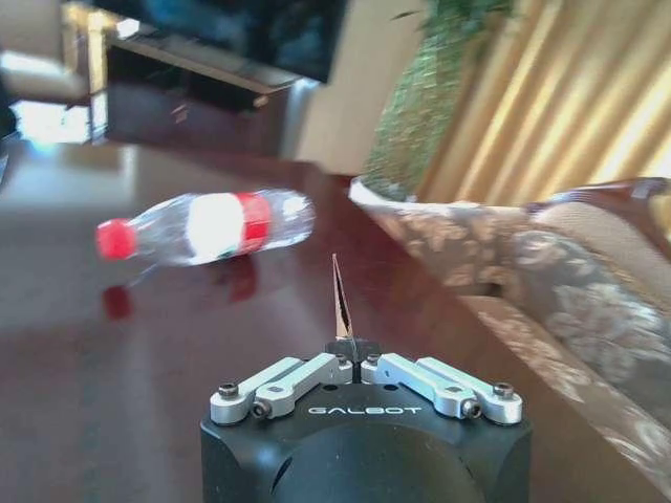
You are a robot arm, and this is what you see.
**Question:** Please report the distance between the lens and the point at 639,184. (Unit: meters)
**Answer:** about 1.315 m

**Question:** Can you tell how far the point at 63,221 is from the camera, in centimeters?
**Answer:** about 40.5 cm

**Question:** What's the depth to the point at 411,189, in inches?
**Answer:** about 82.7 in

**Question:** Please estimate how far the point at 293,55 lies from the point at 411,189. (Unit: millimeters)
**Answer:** about 962 mm

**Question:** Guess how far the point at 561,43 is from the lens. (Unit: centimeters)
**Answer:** about 199.7 cm

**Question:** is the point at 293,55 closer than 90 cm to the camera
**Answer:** no

